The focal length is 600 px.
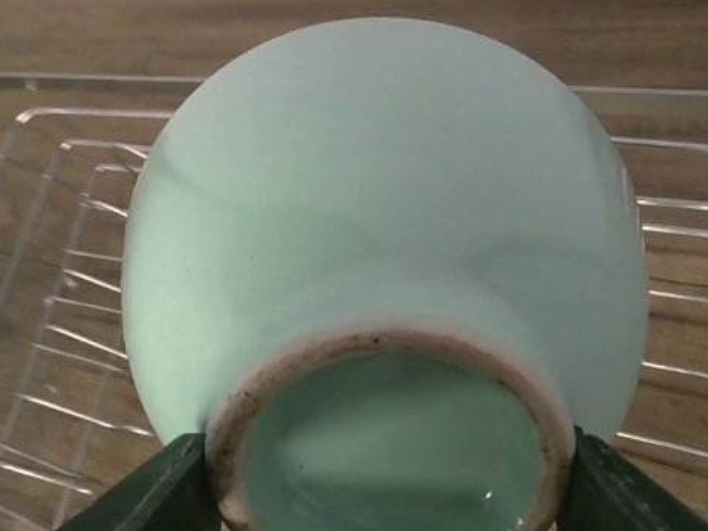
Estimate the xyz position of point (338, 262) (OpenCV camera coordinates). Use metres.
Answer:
(-0.002, 0.000, 0.088)

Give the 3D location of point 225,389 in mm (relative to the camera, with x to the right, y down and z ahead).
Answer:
(-17, 17, 82)

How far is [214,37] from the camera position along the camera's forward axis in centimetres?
42.1

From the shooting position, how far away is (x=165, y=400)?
0.096 m

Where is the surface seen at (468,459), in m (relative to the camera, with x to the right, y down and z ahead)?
(0.017, 0.029, 0.089)

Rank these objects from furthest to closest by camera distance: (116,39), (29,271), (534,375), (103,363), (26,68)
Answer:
(26,68), (116,39), (29,271), (103,363), (534,375)

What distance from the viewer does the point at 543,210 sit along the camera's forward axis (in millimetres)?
91

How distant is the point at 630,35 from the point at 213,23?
279 mm

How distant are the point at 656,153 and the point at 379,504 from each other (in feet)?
0.844

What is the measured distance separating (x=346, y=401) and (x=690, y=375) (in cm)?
22.3

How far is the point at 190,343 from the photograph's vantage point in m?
0.092

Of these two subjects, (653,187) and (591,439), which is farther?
(653,187)

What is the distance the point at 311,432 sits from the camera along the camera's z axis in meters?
0.090

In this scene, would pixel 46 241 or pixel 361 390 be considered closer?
pixel 361 390

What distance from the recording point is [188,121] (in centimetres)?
10.8

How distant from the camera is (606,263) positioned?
0.094 meters

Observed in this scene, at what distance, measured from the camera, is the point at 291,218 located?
0.092m

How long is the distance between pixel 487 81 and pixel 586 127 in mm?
19

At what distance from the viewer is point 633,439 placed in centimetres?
25.5

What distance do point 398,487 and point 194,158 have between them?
0.207 ft

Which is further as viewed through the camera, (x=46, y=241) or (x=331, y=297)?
(x=46, y=241)

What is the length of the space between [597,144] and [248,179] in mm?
59

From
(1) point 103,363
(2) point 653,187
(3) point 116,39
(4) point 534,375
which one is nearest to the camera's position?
(4) point 534,375
